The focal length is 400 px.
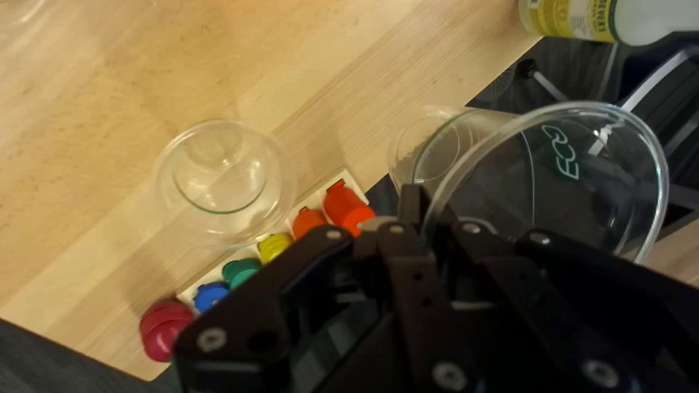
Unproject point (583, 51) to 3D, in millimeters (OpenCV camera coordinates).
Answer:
(813, -513, 1402)

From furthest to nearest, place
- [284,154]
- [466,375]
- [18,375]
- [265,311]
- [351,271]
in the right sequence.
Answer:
[18,375]
[284,154]
[351,271]
[265,311]
[466,375]

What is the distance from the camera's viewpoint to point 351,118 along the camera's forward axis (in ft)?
1.355

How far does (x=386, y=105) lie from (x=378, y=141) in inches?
1.54

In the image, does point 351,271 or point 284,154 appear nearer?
point 351,271

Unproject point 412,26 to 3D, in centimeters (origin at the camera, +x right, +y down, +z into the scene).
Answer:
(6.1, -17.1, 39.8)

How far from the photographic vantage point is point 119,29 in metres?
0.313

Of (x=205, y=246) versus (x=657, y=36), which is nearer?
(x=657, y=36)

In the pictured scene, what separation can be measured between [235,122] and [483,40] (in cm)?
27.5

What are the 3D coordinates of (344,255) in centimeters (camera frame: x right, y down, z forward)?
(-0.2, 1.7, 11.6)

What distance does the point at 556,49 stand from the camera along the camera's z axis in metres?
1.355

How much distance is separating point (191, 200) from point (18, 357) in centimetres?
130.5

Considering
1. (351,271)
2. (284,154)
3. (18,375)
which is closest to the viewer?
(351,271)

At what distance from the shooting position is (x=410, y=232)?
0.122 meters

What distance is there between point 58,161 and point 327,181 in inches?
9.40

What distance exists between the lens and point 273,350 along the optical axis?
0.260 feet

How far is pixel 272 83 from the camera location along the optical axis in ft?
1.220

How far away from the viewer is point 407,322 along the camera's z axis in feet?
0.263

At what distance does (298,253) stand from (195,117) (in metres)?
0.292

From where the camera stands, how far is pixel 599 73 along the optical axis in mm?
1466

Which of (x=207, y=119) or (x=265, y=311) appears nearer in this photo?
(x=265, y=311)

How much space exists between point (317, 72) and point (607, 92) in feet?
5.057

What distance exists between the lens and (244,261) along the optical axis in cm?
43.2
